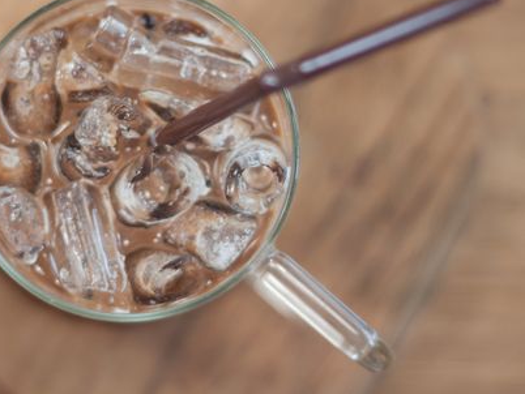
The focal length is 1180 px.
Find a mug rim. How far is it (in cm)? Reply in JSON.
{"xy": [184, 302], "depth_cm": 32.1}
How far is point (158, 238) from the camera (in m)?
0.328
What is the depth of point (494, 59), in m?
0.364
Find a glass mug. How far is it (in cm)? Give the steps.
Position in the image: (255, 270)
Edge pixels: (4, 39), (380, 368)
Apparent size = √((380 - 4)² + (368 - 39)²) = 500 px
Actual size ≈ 13.6 cm
Distance = focal length × actual size / apparent size = 1180 × 13.6 / 500 = 32.1 cm
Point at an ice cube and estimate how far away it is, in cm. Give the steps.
Position in the image: (182, 63)
Edge pixels: (122, 56), (251, 71)
Apparent size = √((251 - 122)² + (71 - 56)²) = 130 px
Actual size ≈ 3.6 cm
Distance = focal length × actual size / apparent size = 1180 × 3.6 / 130 = 32.7 cm
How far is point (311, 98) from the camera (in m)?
0.338
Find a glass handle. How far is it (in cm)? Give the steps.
Position in the image: (318, 309)
Edge pixels: (259, 264), (388, 363)
Apparent size = √((388 - 259)² + (363 - 264)²) = 163 px
Actual size ≈ 4.4 cm
Distance = focal length × actual size / apparent size = 1180 × 4.4 / 163 = 31.9 cm
